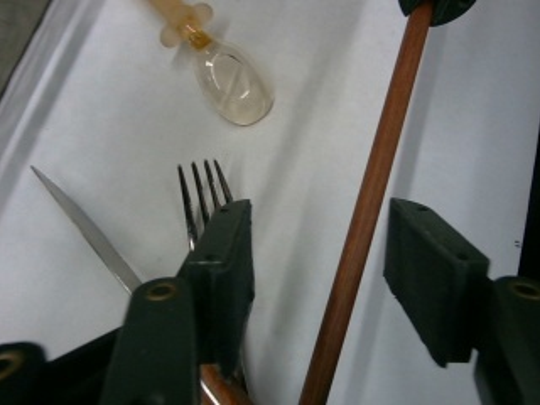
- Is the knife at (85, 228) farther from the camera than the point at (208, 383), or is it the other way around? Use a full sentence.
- Seen from the camera, of the knife at (85, 228) and the point at (208, 383) the further one is the knife at (85, 228).
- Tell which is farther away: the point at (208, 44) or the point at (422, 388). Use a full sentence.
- Of the point at (208, 44) and the point at (422, 388), the one with the larger depth is the point at (208, 44).
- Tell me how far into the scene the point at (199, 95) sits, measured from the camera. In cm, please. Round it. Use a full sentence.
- The distance between the lens and the point at (199, 95) is 17 centimeters.
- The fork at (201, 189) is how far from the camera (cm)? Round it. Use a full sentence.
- The distance between the lens and the fork at (201, 189) is 16 centimeters.
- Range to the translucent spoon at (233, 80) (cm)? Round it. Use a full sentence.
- Relative to the camera, the translucent spoon at (233, 80) sits at a depth of 17 centimeters.
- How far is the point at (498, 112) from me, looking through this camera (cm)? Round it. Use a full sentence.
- Looking through the camera, the point at (498, 112) is about 16 centimeters away.
